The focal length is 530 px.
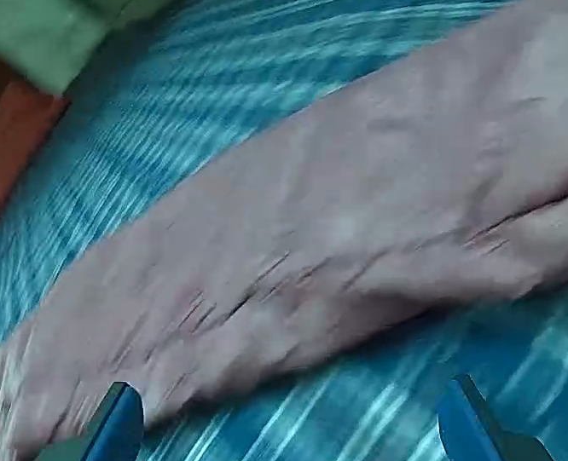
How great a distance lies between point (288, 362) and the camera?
196 mm

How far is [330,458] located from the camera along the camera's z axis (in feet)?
0.541

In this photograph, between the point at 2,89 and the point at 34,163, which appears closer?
the point at 34,163

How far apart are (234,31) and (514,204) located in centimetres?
42.7

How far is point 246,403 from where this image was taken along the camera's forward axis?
8.10 inches

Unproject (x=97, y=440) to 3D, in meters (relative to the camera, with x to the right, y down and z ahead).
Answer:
(-0.035, 0.039, 0.090)

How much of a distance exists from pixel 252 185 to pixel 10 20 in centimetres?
73.3

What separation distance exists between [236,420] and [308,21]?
0.301 m

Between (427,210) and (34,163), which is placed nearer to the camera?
(427,210)

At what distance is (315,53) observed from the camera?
0.339 metres

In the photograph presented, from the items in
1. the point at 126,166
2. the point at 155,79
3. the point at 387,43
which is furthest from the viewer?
the point at 155,79

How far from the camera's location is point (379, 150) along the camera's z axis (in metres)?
0.218

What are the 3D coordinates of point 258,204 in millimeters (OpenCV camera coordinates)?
(-12, -13, 260)

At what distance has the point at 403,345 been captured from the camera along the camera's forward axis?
172mm

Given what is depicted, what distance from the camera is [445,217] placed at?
6.65 inches

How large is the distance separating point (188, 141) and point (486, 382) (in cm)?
32.7

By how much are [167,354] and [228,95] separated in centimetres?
24.1

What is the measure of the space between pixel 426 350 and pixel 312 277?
5.4 centimetres

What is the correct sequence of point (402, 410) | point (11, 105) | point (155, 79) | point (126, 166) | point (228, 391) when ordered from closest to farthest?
point (402, 410) → point (228, 391) → point (126, 166) → point (155, 79) → point (11, 105)

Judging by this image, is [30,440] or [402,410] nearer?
[402,410]

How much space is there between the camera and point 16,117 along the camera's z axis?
1.379 metres

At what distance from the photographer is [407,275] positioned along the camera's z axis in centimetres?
16.7

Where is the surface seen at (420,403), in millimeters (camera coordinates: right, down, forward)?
(42, 53, 154)
